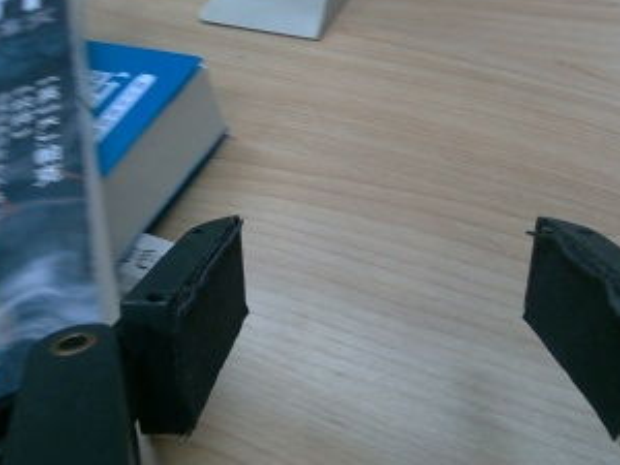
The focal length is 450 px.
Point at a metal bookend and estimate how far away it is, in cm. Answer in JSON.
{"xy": [273, 1], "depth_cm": 27.3}
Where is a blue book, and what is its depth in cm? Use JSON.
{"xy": [162, 129], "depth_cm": 16.8}
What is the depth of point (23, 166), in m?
0.14
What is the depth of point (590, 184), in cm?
17.9
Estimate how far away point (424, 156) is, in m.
0.20
